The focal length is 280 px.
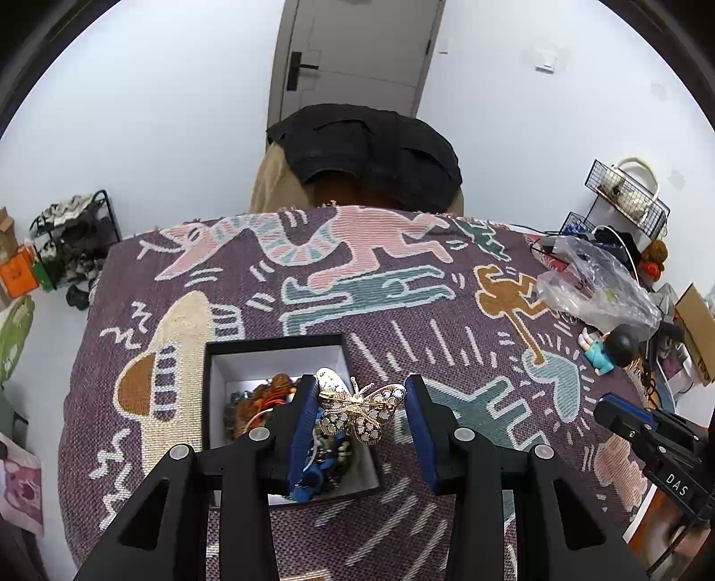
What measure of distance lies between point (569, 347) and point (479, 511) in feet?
1.327

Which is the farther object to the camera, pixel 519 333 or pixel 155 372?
pixel 519 333

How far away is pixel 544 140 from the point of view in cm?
71.9

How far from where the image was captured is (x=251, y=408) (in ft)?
0.588

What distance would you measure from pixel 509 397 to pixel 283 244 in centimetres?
34.2

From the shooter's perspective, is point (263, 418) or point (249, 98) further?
point (249, 98)

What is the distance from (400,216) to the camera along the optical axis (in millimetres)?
427

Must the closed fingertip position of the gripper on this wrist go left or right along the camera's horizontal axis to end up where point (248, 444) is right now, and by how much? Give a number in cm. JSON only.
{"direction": "left", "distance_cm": 3.4}

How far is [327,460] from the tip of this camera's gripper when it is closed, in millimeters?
68

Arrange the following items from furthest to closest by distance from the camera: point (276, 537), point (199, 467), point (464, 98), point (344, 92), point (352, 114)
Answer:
point (344, 92)
point (464, 98)
point (352, 114)
point (276, 537)
point (199, 467)

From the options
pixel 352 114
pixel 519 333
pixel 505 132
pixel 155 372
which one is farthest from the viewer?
pixel 505 132

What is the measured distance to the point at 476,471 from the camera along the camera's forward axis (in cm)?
6.0

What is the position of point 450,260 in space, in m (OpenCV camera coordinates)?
(0.143, -0.079, 0.412)

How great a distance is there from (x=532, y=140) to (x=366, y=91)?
97.2 cm

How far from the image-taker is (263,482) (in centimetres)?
6.3

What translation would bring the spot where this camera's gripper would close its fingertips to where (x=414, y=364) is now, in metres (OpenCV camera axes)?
(0.054, 0.018, 0.136)

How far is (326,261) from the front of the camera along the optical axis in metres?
0.353

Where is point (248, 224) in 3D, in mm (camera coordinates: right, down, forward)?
(-159, -122, 355)

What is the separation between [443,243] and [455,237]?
3.5 centimetres

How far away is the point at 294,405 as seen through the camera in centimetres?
9.7

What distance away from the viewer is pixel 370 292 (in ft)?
1.074

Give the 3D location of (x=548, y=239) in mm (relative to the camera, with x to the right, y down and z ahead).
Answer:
(455, -171, 533)

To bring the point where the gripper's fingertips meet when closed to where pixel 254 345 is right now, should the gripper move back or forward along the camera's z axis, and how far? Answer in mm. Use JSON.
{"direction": "forward", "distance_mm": 59}

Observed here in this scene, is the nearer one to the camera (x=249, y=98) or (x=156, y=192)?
(x=249, y=98)

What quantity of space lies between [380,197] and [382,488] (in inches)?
24.55

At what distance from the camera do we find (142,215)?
1.219 metres

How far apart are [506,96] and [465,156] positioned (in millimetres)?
400
